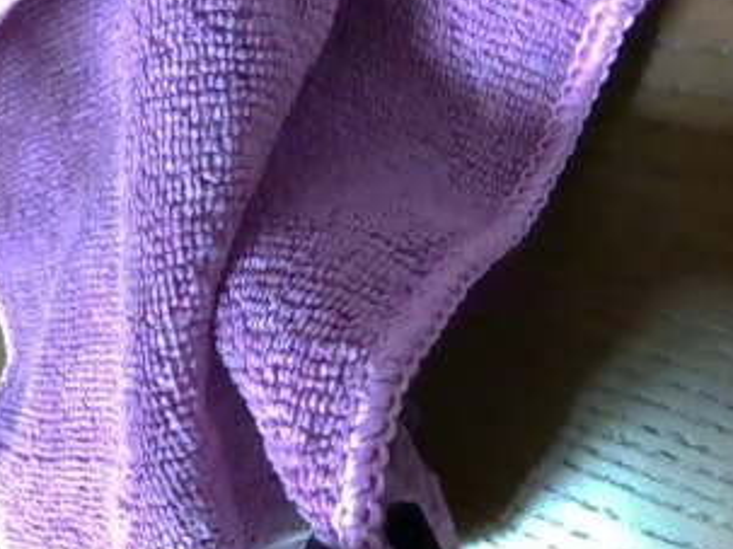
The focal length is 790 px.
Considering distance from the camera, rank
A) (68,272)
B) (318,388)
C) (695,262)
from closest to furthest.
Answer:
1. (318,388)
2. (695,262)
3. (68,272)

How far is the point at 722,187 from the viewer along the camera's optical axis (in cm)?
11.0

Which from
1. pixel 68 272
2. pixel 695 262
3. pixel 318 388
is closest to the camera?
pixel 318 388

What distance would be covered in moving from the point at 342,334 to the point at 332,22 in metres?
0.056

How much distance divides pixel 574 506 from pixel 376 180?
64mm

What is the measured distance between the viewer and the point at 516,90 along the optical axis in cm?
11.6

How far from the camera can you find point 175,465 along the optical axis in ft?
0.348

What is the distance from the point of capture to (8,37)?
153mm

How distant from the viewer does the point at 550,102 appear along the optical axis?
0.114 metres

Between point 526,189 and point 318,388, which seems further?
point 526,189

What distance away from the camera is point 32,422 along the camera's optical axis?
0.161m

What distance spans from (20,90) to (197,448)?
96 mm

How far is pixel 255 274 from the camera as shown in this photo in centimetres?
10.2

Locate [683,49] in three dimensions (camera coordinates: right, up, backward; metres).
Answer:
(0.044, 0.031, -0.109)

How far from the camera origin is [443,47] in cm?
11.9

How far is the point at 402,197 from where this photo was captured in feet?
0.379

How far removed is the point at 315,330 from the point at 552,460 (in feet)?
0.191

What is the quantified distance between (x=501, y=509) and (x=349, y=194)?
0.064m

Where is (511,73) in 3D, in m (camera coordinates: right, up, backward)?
(0.021, 0.030, -0.116)

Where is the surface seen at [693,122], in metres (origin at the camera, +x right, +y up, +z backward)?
(0.046, 0.021, -0.111)

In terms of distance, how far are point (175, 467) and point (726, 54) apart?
0.307 feet

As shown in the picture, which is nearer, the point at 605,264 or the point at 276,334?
the point at 276,334

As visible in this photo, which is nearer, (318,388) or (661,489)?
(318,388)
